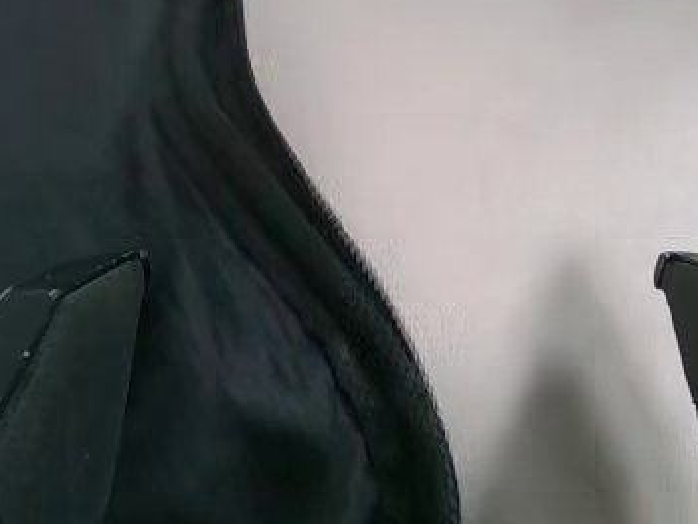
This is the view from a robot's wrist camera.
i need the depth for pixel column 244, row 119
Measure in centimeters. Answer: Close to 13 cm.
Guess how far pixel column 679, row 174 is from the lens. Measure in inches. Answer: Maybe 6 in.
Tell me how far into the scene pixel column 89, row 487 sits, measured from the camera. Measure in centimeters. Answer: Looks like 8 cm.
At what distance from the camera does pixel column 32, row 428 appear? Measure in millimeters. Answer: It's about 67 mm away.
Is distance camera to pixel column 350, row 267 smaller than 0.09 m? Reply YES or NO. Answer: NO.
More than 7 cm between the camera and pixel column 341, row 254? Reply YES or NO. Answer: YES.
